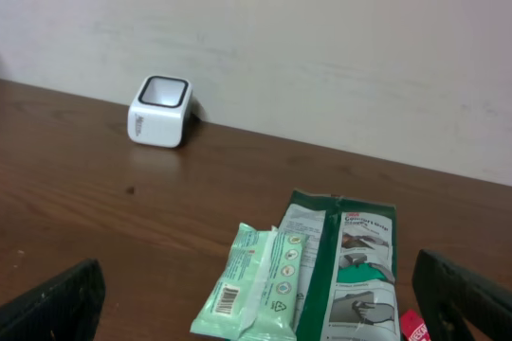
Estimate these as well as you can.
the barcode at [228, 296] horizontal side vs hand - Left
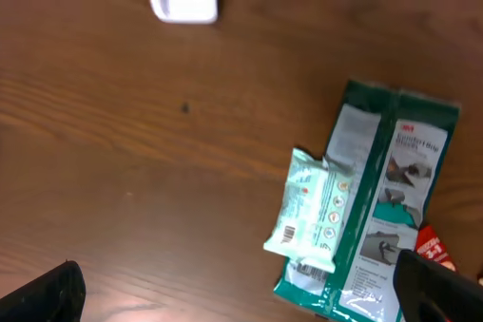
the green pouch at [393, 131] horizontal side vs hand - Right
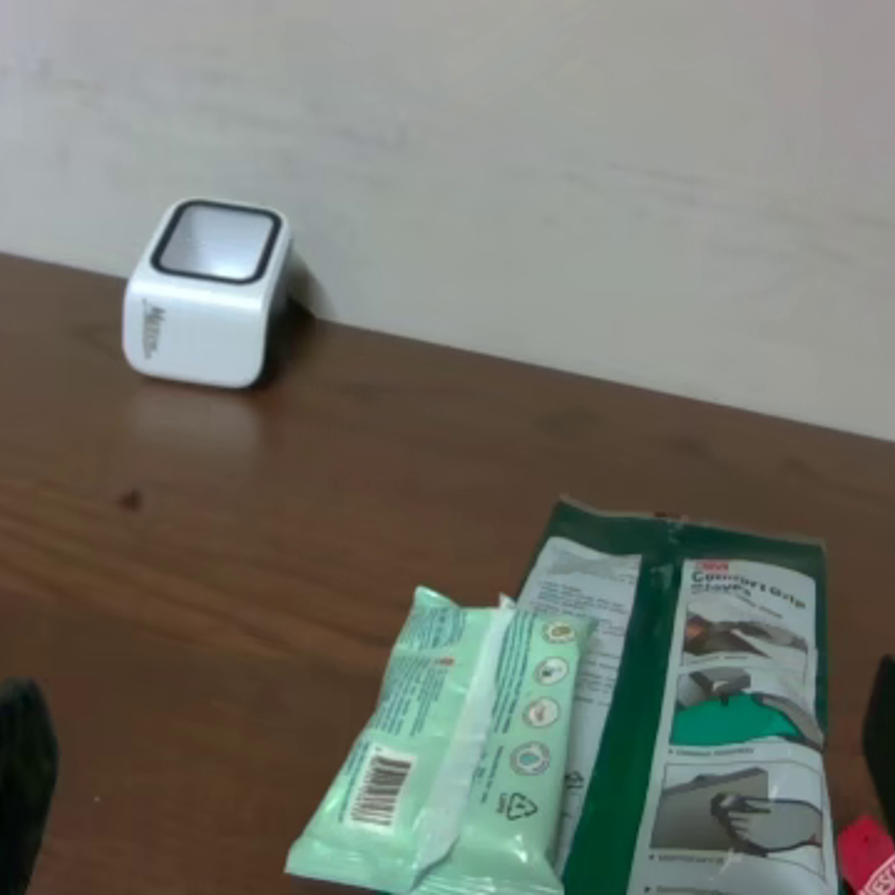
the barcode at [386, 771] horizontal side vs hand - Left
